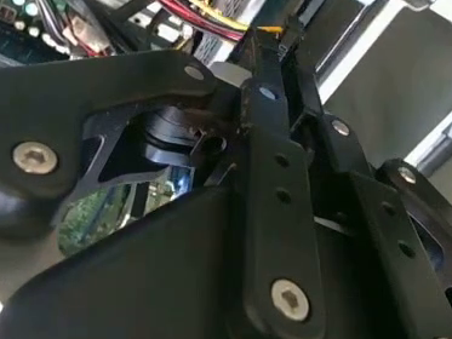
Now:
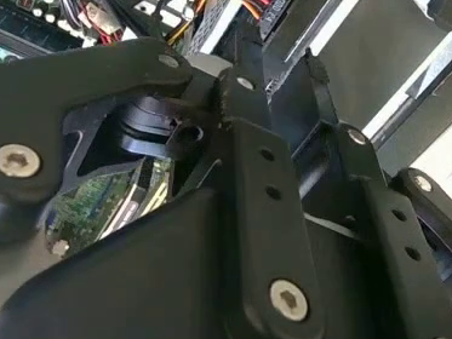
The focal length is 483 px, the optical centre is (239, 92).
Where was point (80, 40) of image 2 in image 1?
[66, 57]
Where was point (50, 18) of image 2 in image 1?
[34, 32]
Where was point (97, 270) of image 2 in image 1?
on the gripper
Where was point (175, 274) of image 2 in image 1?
on the gripper
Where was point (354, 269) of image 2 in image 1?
on the gripper
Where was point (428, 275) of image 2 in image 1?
on the gripper
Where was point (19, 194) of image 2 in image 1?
on the gripper
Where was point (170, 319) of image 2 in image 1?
on the gripper
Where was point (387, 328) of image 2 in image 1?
on the gripper
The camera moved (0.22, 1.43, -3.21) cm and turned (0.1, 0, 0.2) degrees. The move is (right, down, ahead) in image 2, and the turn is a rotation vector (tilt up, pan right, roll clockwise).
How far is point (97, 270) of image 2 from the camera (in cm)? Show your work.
In image 1: it moves with the camera, so can't triangulate
Depth: about 6.2 cm
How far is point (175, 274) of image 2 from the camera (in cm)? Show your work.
In image 1: it moves with the camera, so can't triangulate
Depth: about 6.7 cm
